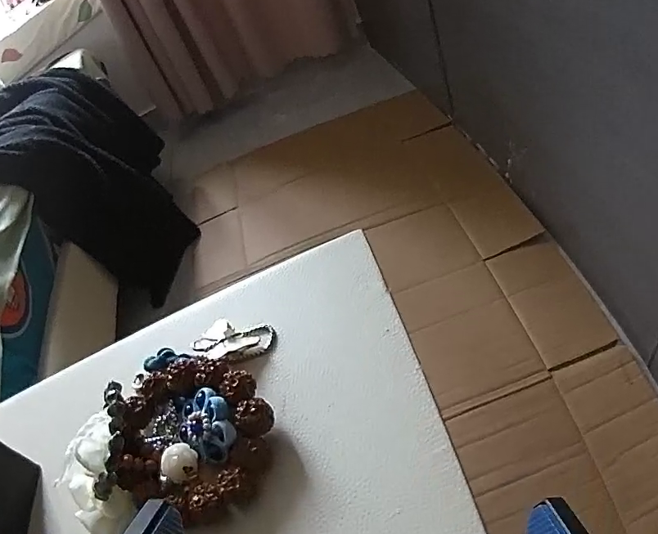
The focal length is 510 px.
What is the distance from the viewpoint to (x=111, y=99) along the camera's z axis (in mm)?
1157

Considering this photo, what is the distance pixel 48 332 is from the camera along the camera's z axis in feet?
2.270

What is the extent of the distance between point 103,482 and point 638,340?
69.8cm

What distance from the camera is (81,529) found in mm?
242

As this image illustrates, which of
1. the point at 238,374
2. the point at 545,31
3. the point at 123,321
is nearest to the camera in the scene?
the point at 238,374

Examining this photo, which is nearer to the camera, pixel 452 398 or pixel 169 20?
pixel 452 398

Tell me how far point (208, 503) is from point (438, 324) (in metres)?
0.633

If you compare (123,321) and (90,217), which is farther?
(123,321)

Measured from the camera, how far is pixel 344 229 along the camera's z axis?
1030 mm

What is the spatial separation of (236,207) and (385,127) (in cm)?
42.2

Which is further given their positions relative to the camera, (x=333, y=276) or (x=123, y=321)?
(x=123, y=321)

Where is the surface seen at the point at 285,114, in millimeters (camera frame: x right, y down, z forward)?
(-132, -464, 1476)

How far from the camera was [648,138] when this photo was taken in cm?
46.8

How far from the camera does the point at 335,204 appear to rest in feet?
3.596

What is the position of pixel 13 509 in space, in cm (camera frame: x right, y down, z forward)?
(-20.6, 14.2, 24.8)

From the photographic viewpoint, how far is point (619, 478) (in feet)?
1.757

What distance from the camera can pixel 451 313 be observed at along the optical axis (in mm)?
803

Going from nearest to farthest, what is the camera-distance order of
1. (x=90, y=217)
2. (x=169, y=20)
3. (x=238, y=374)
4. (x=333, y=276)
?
(x=238, y=374) < (x=333, y=276) < (x=90, y=217) < (x=169, y=20)

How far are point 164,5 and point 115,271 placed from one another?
88.4 centimetres

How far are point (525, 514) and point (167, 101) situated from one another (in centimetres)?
151.7

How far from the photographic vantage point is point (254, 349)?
0.930 feet

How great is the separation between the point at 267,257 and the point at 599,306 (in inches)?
25.57

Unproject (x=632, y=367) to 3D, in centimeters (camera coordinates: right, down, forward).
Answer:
(44.5, 12.9, 63.4)
